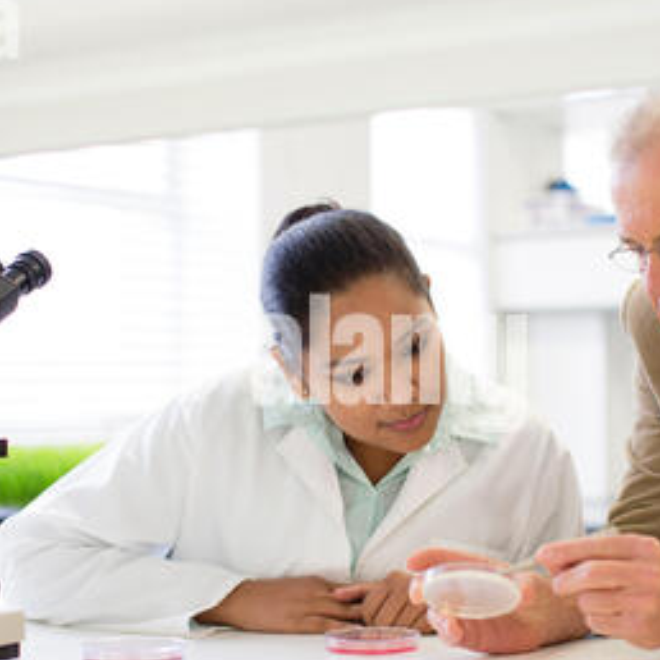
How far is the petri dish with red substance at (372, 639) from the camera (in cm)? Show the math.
Edges: (327, 641), (418, 641)
Real size: about 10.6 cm
Size in pixels = 418 - 327 = 91 px
Focal length: about 1200 px
Depth = focal length * real size / size in pixels = 1200 * 10.6 / 91 = 139.8 cm
